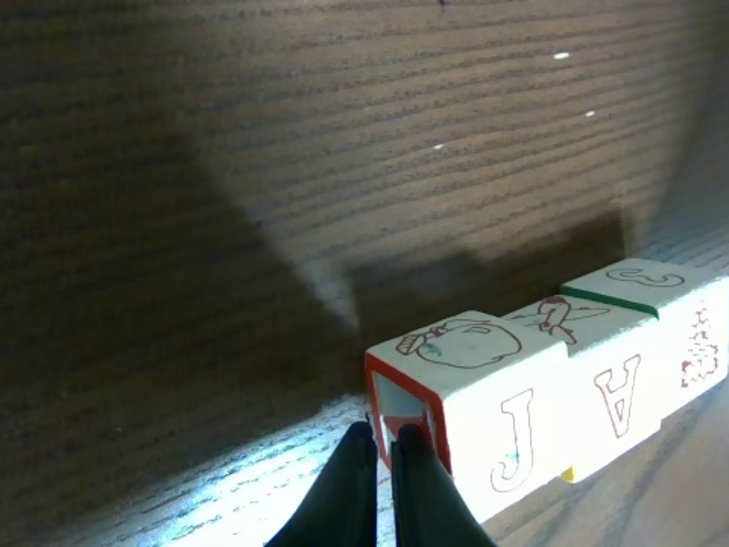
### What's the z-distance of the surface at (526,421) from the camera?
9.0 centimeters

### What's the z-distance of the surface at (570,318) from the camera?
11.1 centimeters

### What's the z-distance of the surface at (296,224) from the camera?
9.6 centimeters

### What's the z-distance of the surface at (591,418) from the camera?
9.9 centimeters

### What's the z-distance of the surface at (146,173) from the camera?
8.3 centimeters

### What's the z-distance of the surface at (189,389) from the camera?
9.1 centimeters

